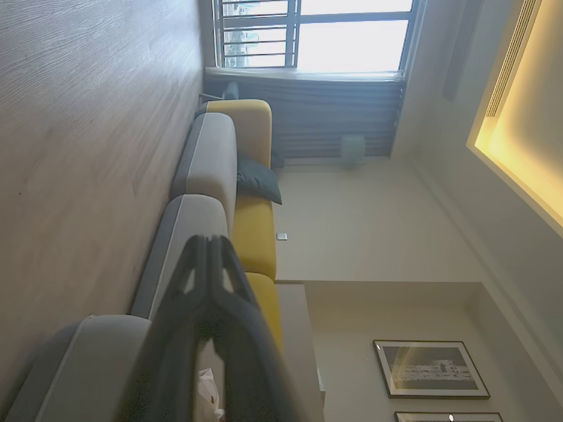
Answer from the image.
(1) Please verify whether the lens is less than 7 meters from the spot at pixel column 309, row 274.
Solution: yes
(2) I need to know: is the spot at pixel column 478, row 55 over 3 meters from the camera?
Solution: yes
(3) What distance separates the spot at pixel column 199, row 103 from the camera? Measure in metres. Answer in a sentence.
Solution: The depth at the spot at pixel column 199, row 103 is 3.18 meters.
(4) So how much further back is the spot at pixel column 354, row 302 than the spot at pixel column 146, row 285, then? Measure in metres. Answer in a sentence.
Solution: The difference in camera distance, the spot at pixel column 354, row 302 minus the spot at pixel column 146, row 285, is 1.57 meters.
